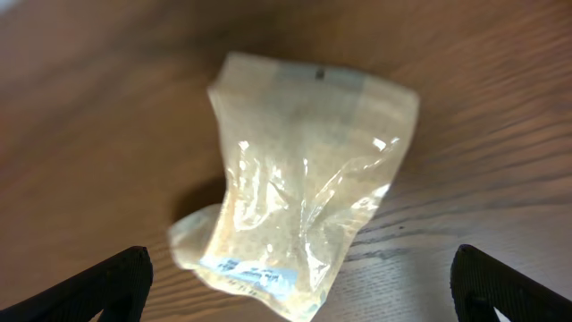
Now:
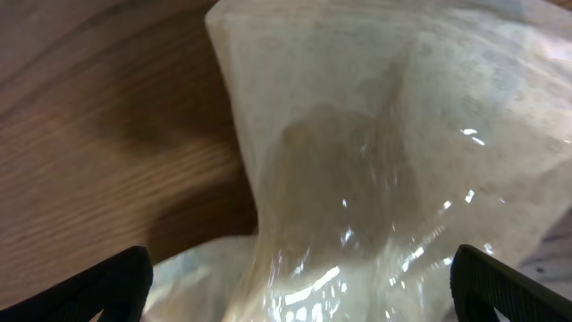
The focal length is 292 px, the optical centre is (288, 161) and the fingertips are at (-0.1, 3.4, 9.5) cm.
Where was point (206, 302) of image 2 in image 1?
[205, 233]
